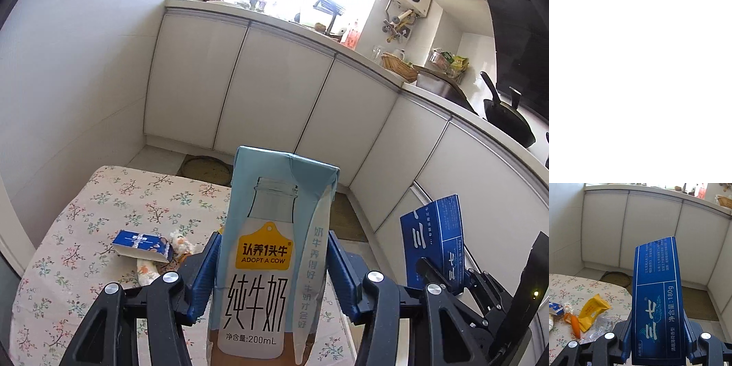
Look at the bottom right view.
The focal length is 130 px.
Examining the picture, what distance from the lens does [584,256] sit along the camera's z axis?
1.132m

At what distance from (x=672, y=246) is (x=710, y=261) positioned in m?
0.994

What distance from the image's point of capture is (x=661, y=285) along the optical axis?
3.73 inches

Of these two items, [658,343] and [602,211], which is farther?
[602,211]

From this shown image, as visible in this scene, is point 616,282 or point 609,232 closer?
point 609,232

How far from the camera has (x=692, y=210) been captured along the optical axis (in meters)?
0.790

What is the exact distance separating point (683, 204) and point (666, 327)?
3.066ft

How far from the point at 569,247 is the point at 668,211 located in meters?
0.823

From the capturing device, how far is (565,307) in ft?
1.198

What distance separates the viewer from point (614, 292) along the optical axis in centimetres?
51.7

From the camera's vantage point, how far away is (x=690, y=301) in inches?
37.20

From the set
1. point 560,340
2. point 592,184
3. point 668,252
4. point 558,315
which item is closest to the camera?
point 668,252

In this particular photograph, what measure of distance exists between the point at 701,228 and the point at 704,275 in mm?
408

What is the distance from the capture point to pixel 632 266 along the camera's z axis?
109.1 centimetres

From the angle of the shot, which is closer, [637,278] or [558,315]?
[637,278]

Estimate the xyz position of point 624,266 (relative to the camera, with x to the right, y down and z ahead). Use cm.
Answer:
(-14.0, -6.6, 110.6)

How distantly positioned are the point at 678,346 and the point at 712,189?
164.5cm

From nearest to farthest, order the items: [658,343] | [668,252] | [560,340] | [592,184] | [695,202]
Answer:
[658,343]
[668,252]
[560,340]
[695,202]
[592,184]

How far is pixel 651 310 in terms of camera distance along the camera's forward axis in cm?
9.0

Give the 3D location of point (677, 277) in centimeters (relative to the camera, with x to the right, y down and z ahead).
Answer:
(2.8, 0.2, 9.3)

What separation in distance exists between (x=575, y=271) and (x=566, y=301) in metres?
0.745

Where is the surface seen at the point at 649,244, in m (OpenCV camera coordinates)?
(0.008, -0.028, 0.117)

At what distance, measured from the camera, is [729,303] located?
63.0 centimetres
